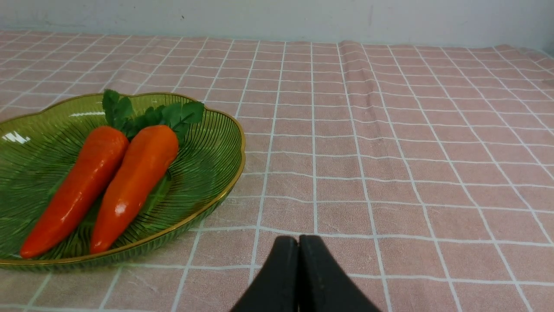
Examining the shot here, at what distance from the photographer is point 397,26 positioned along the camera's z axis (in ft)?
1.933

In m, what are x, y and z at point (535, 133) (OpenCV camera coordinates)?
(0.250, -0.030, 0.394)

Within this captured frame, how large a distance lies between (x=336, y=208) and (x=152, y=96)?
0.192 meters

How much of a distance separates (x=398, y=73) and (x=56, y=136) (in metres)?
0.397

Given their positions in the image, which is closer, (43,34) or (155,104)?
(155,104)

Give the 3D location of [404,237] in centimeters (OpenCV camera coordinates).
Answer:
(8.3, 5.2, 27.3)

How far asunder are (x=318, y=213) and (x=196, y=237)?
0.089m

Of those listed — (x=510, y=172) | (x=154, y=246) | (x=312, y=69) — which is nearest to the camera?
(x=154, y=246)

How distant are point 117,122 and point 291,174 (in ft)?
0.484

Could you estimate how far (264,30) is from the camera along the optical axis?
599 millimetres

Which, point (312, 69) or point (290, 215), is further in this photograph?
point (312, 69)

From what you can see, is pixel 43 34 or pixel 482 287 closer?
pixel 482 287

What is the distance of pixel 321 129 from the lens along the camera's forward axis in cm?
38.8

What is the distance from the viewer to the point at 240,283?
0.233 meters

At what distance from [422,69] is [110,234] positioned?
44.2 cm

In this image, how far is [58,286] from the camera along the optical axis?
0.231m

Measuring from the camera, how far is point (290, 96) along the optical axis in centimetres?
44.2

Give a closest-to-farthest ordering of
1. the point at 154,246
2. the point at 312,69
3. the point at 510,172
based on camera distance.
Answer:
the point at 154,246
the point at 510,172
the point at 312,69

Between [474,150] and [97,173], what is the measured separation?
0.321m

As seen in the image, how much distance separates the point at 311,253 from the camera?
10.2cm

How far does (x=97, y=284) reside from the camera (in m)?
0.233

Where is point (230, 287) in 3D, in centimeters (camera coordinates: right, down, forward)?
(-3.2, 7.3, 23.1)

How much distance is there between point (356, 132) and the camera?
386 mm
